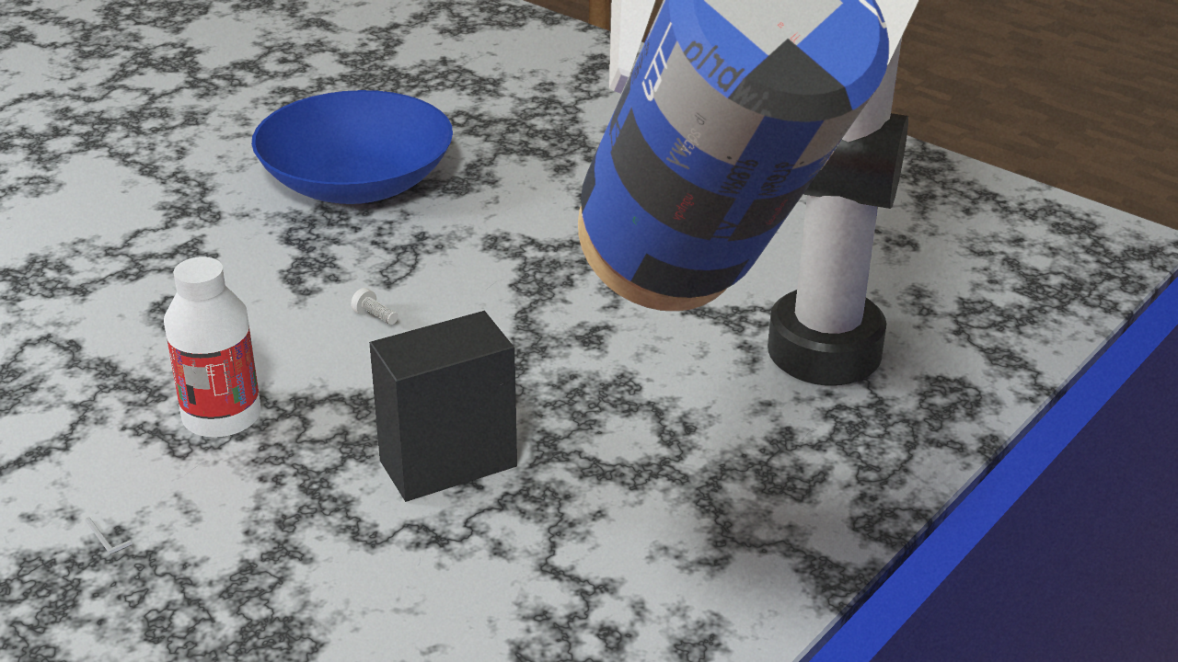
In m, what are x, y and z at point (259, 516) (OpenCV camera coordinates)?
(-0.202, 0.114, 0.941)

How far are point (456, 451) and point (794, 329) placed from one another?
25.5 centimetres

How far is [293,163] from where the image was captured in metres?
1.281

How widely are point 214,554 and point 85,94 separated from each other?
2.133 feet

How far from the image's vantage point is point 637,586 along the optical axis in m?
0.895

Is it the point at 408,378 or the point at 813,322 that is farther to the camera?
the point at 813,322

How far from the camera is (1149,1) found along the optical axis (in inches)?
124.67

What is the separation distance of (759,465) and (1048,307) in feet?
0.967

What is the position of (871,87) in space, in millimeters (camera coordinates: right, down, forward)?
(89, -77, 487)

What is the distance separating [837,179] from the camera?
971 mm

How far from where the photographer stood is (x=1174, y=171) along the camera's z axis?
2.579m

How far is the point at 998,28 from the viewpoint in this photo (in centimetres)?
304.7

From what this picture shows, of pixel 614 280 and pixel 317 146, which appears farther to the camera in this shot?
pixel 317 146

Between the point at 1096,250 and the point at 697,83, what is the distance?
80.9 centimetres

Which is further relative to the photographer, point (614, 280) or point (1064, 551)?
point (1064, 551)

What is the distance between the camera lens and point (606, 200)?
0.561 metres

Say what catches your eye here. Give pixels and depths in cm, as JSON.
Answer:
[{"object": "box", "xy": [444, 404], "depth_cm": 92.4}, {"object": "hex key", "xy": [104, 540], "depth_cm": 91.8}]

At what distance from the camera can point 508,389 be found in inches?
37.09
